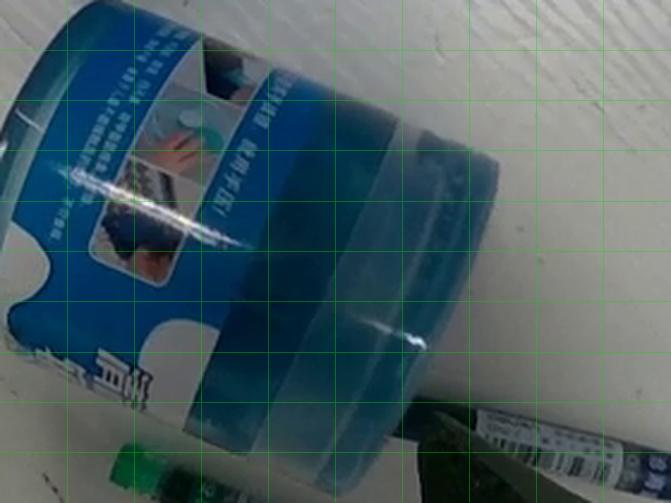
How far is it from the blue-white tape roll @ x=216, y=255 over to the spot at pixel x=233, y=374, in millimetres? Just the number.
19

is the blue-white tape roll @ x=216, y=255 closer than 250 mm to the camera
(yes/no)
yes

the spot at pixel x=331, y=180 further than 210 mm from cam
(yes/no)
no

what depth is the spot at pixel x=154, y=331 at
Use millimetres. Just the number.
136

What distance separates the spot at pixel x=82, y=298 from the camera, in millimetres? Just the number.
136

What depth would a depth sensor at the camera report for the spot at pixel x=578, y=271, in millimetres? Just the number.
195

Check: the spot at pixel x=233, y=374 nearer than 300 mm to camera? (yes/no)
yes

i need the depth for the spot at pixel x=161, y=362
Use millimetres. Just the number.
139

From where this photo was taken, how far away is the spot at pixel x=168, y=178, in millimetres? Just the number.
133

